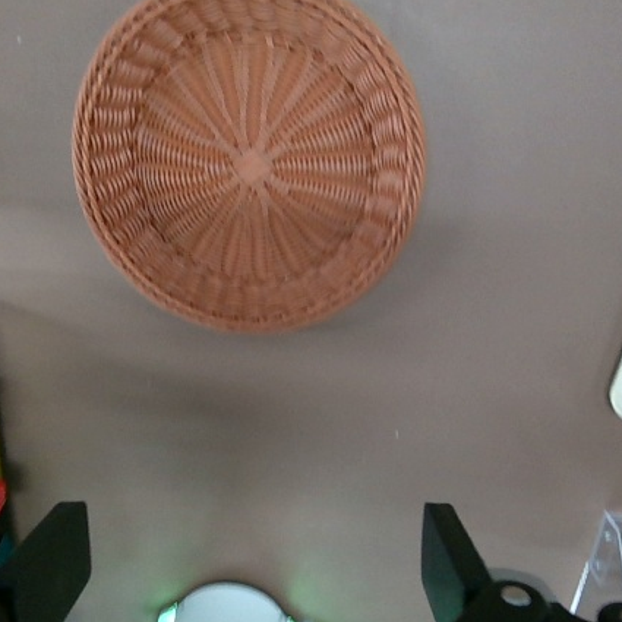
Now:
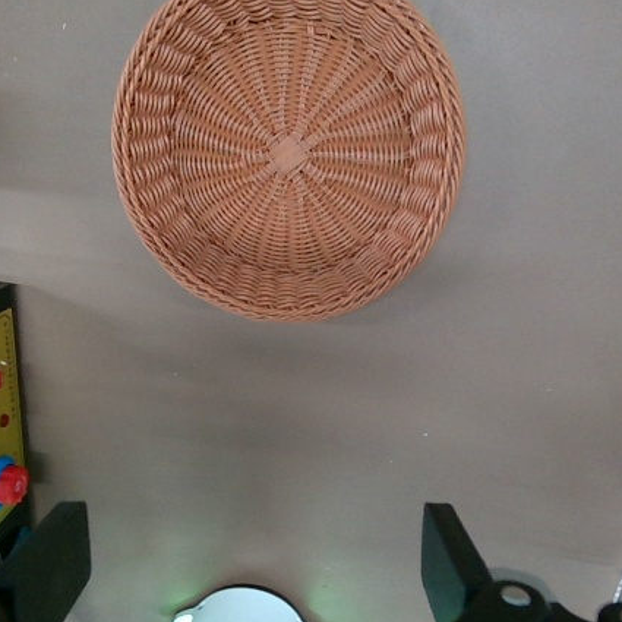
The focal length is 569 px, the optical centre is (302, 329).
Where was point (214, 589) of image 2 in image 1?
[195, 586]
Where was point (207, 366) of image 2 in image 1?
[179, 374]
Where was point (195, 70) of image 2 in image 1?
[154, 84]
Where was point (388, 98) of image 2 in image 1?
[349, 109]
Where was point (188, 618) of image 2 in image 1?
[171, 615]
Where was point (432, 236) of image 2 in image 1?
[395, 246]
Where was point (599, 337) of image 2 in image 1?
[561, 336]
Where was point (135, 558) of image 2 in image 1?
[117, 560]
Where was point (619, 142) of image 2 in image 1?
[577, 148]
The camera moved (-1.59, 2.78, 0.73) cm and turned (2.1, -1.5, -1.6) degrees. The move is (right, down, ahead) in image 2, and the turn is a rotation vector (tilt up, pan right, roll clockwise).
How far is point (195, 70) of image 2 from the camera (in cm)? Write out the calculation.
Match in image 1: (154, 84)
Lens distortion: small
Corrected for the turn = (154, 84) rotated by (-2.1, 1.5, 1.6) degrees = (178, 106)
Shift in y = 106 - 70 = 36 px
Pixels from centre = 106 - 329 = -223 px
Depth = (focal length * move down - pixels from centre * move ahead) / shift = (569 * 2.78 - (-223) * 0.73) / 36 = (1581.82 - (-162.79)) / 36 = 1744.61 / 36 = 48.5 cm
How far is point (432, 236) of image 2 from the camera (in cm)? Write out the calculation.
Match in image 1: (395, 246)
Lens distortion: small
Corrected for the turn = (395, 246) rotated by (-2.1, 1.5, 1.6) degrees = (412, 270)
Shift in y = 270 - 236 = 34 px
Pixels from centre = 270 - 329 = -59 px
Depth = (focal length * move down - pixels from centre * move ahead) / shift = (569 * 2.78 - (-59) * 0.73) / 34 = (1581.82 - (-43.07)) / 34 = 1624.89 / 34 = 47.8 cm
